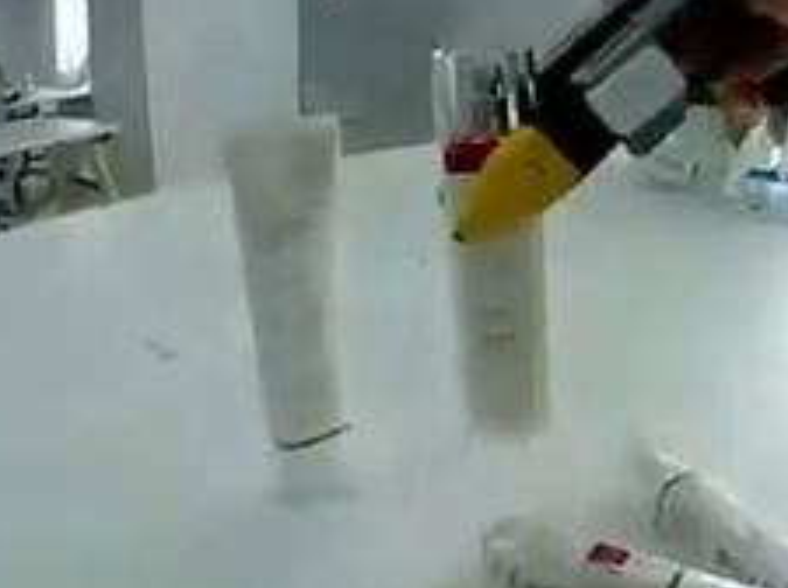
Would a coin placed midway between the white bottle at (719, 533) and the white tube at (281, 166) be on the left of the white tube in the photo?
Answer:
no
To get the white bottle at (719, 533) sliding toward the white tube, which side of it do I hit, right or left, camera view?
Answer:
right
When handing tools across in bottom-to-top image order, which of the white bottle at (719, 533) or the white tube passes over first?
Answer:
the white bottle
